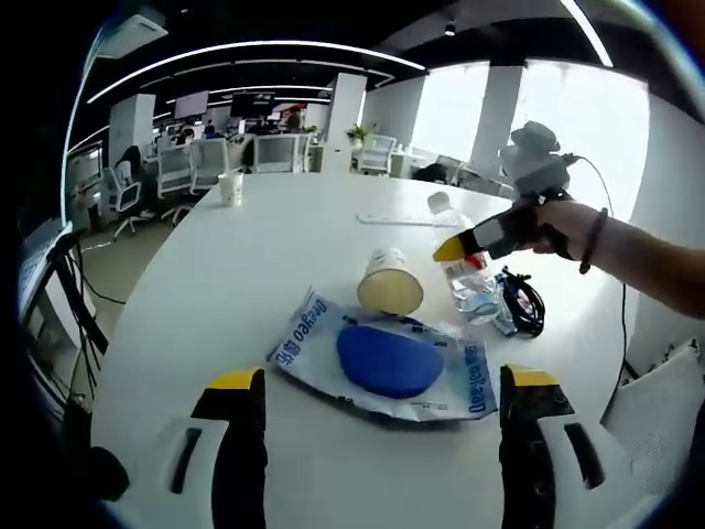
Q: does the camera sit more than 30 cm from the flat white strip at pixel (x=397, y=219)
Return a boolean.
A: True
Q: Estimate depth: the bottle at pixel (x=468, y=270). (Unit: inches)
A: About 9.3 in from the camera.
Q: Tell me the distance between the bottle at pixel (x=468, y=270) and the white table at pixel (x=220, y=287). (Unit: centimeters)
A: About 31.1 cm apart.
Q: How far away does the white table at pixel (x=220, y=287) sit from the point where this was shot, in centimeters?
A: Estimated at 26.6 cm.
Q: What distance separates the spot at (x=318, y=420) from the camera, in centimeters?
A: Roughly 16.1 cm from the viewpoint.
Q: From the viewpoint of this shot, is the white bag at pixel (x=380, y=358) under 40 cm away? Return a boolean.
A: True
